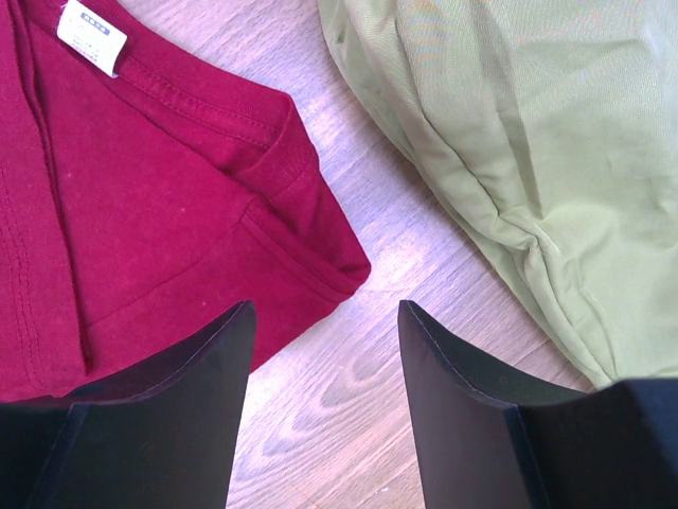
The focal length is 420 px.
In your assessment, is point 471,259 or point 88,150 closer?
point 88,150

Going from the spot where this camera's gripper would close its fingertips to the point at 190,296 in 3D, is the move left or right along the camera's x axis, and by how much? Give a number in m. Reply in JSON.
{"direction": "left", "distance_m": 0.068}

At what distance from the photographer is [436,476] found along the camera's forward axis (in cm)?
9.2

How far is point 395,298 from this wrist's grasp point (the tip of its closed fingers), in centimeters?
8.6

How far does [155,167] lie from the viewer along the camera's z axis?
0.636ft

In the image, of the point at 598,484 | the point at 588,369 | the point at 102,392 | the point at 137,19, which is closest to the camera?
the point at 598,484

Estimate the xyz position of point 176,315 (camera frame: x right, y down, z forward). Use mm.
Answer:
(-81, 29, 204)

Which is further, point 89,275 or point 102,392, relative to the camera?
point 89,275

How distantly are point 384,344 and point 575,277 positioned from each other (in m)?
0.10

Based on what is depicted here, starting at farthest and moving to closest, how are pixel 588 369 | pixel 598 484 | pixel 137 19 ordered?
pixel 588 369, pixel 137 19, pixel 598 484

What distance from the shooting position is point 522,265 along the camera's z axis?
8.34 inches

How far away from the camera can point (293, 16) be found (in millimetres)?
199

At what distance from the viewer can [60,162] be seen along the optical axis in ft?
0.62

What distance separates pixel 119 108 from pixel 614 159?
0.22m

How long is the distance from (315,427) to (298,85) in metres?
0.18

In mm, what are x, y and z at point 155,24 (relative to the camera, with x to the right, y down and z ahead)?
(-86, -107, 190)

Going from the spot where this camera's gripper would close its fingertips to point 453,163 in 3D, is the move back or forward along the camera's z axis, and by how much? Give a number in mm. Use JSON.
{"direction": "forward", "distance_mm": 26}

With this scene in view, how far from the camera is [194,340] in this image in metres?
0.11

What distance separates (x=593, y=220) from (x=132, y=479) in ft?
0.72

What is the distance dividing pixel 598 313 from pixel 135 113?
0.25 metres

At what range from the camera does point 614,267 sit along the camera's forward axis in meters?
0.22

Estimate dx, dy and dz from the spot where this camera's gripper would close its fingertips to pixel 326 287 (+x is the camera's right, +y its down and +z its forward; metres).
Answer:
(-0.002, -0.004, 0.063)

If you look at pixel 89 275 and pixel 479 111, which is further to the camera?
pixel 89 275

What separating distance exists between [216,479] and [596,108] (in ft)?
0.60

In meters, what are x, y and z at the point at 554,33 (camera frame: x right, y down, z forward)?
(0.073, -0.077, 0.142)

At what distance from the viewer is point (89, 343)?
0.655ft

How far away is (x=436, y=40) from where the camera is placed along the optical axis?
14.1 cm
